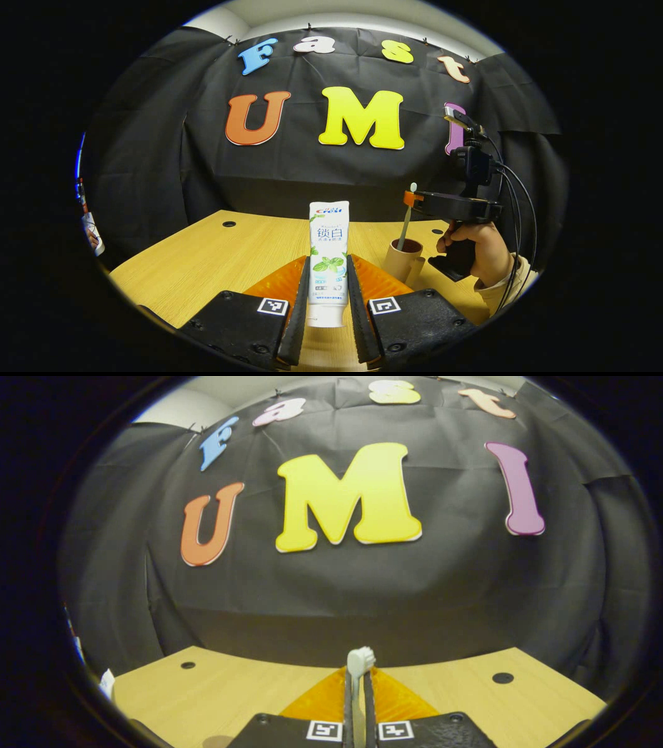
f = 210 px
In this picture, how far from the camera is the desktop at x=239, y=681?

0.384 m

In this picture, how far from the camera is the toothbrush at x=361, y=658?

0.118 m

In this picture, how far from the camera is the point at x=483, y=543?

0.360 m

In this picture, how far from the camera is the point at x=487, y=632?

0.356 m

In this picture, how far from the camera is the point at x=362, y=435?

0.473 m

